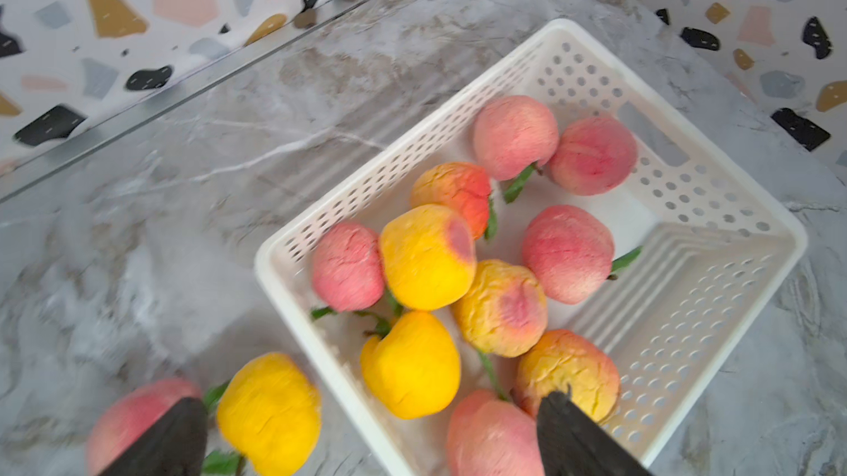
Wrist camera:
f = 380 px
Which side should I shove the basket at 561,33 from, right or left, so it slides out of the frame across the more distant side edge?

Right.

If the pink peaches at 133,417 were moved halfway toward the yellow peach at 269,423, would it then be left of the yellow peach at 269,423 in the camera's view?

Yes.

For a vector drawn from the pink peaches at 133,417 to the yellow peach at 269,423 in image coordinates, does its horizontal component point right or left?

Right.

